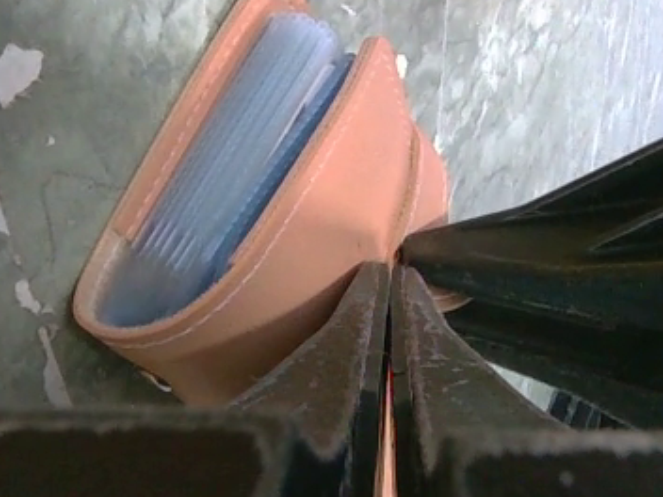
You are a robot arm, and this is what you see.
The scene depth at point (624, 61) is 44.6 centimeters.
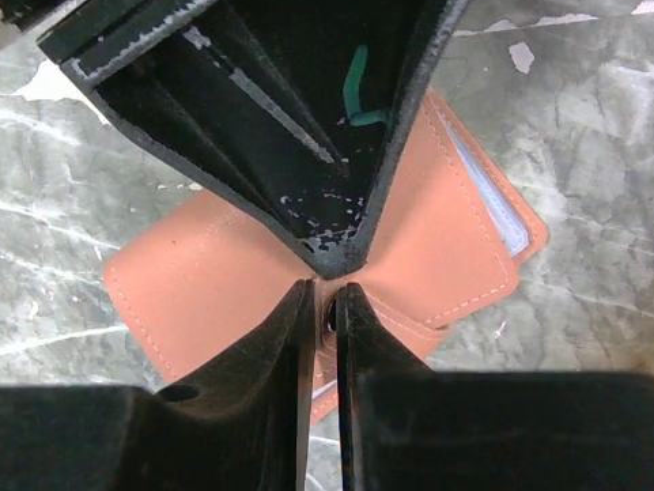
The scene depth at point (182, 106) is 10.6 centimeters.
